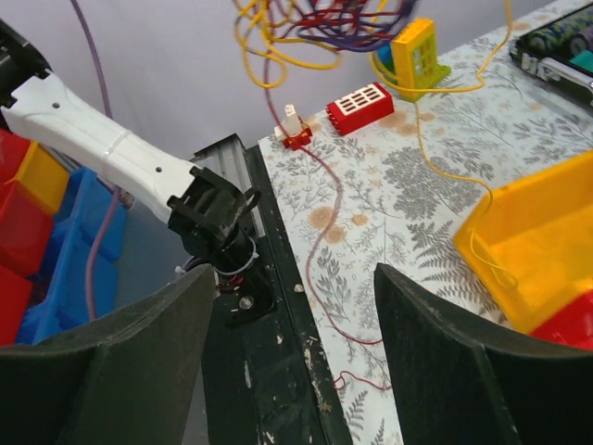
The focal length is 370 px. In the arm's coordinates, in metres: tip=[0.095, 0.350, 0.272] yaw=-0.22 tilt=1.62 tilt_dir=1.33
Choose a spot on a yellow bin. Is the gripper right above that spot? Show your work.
Yellow bin: at (534, 232)
Spot straight below the gripper: (393, 430)
Error right in the picture ≈ 0.185 m
Error up in the picture ≈ 0.176 m
Picture right, in the arm's axes = (cos(yaw), sin(yaw)) = (cos(-0.22), sin(-0.22)) = (0.976, -0.218)
Picture up, in the arm's axes = (-sin(yaw), cos(yaw)) = (0.218, 0.976)
Move = error right * picture right + error up * picture up = 0.185 * (0.976, -0.218) + 0.176 * (0.218, 0.976) = (0.219, 0.131) m
Target = tip + move = (0.095, 0.350) + (0.219, 0.131) = (0.314, 0.481) m
Length of the move = sqrt(0.219^2 + 0.131^2) = 0.255 m
Lined up (within 0.02 m)? 0.255 >= 0.02, so no
